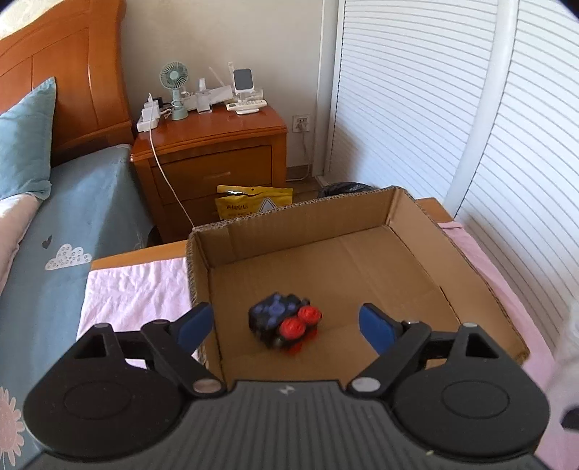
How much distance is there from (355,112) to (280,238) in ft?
2.844

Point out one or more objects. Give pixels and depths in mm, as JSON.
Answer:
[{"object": "toy block", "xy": [284, 322], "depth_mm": 212}]

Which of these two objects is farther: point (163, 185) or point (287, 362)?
point (163, 185)

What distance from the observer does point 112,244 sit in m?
0.511

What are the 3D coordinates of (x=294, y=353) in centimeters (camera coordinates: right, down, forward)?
(0.7, 9.8, 22.4)

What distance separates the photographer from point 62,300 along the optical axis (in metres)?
0.346

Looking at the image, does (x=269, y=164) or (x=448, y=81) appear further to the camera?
(x=269, y=164)

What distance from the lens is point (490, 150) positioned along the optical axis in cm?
41.4

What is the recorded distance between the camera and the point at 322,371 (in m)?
0.212

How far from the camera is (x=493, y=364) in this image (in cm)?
5.5

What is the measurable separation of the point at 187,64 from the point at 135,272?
88.6cm

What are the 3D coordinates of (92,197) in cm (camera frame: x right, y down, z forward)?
(-48.7, -11.4, 53.8)

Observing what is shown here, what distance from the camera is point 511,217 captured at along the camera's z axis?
404 mm

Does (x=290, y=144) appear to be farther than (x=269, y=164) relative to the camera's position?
Yes

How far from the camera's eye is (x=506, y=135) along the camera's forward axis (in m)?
0.363

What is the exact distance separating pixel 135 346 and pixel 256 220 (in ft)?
0.660

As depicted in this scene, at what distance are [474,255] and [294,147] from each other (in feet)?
3.493

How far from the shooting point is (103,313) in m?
0.254
